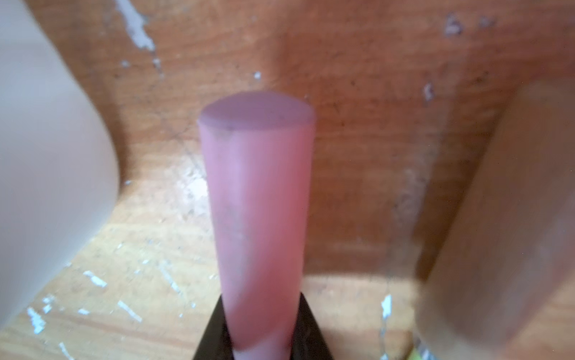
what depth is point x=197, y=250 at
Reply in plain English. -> Maybe 112 mm.
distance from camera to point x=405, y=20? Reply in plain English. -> It's roughly 62 mm from the lens.
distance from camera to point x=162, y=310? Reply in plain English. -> Estimated at 140 mm.
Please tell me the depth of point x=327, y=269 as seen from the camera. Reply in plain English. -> The depth is 103 mm.
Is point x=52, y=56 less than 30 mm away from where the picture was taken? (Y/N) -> N
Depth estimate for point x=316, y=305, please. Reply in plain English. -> Maybe 115 mm.
